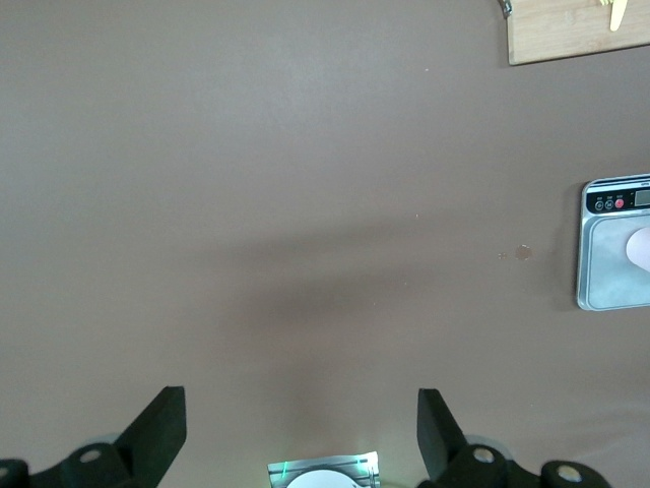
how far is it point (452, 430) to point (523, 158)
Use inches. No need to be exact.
21
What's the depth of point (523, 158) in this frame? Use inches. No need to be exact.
22
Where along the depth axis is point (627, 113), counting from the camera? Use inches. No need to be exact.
22
